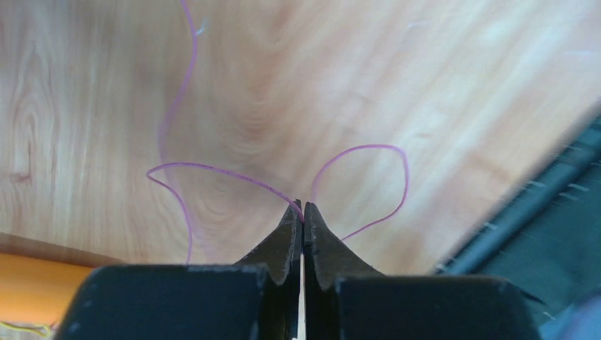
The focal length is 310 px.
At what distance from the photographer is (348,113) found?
0.152m

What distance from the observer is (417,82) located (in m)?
0.147

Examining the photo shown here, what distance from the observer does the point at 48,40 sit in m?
0.120

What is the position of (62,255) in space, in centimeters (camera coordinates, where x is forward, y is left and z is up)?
(17.8, 14.3, -4.9)

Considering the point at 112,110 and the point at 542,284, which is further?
the point at 542,284

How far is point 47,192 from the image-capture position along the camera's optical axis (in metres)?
0.156

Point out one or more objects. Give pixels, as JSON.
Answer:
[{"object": "thin purple strand", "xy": [368, 146]}]

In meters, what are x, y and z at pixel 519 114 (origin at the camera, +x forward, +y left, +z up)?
(0.164, -0.115, 0.032)

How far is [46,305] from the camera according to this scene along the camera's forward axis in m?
0.161

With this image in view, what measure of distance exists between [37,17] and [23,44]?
0.53 inches

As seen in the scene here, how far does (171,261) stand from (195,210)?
47 millimetres

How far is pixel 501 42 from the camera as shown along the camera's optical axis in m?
0.141

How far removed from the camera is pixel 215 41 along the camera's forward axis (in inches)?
5.00

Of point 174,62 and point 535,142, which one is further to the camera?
point 535,142

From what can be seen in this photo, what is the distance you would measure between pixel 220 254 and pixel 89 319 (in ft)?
0.566

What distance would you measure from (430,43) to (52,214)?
21.2 cm

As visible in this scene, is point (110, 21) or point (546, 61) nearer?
point (110, 21)

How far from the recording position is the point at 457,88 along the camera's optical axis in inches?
5.95
